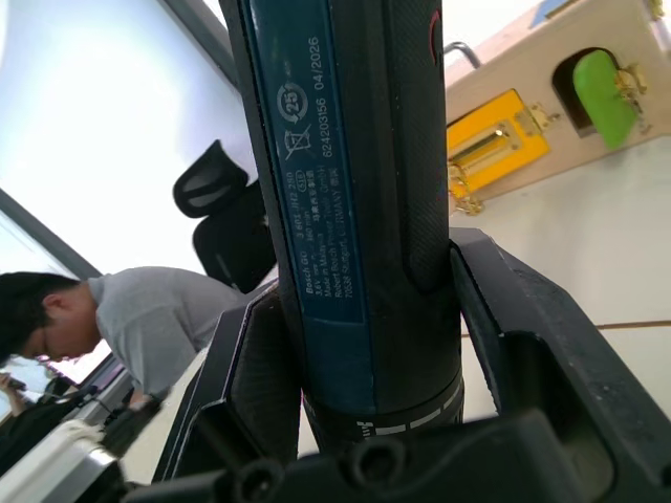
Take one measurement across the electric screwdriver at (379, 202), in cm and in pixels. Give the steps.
Actual span ≈ 3.0 cm
Opposite edges: (270, 225), (446, 189)
Apparent span = √((446 − 270)² + (225 − 189)²) = 180 px
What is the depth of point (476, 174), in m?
0.386
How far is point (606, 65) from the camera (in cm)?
29.6
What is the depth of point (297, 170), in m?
0.062
